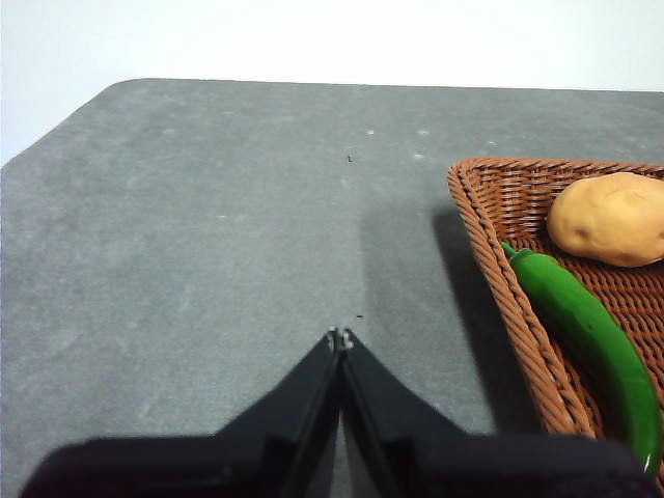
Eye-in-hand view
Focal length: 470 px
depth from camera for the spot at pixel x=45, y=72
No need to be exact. The camera is 686 mm from the spot at pixel x=45, y=72.
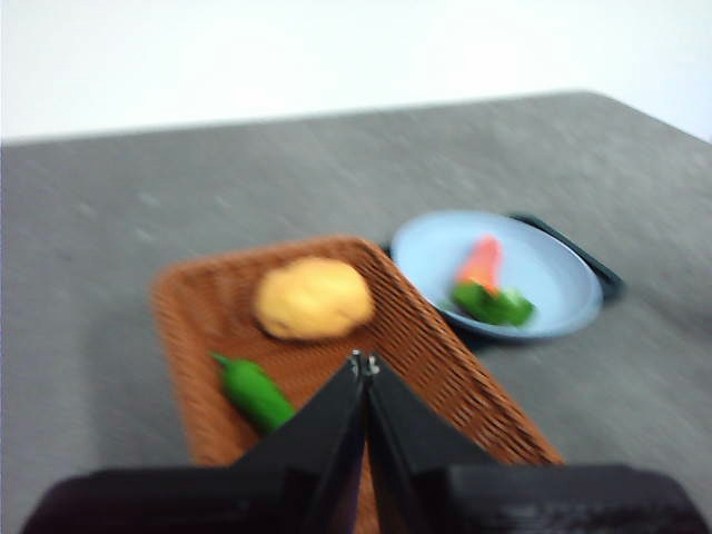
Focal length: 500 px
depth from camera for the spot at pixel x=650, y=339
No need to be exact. The camera is 490 mm from the spot at pixel x=650, y=339.
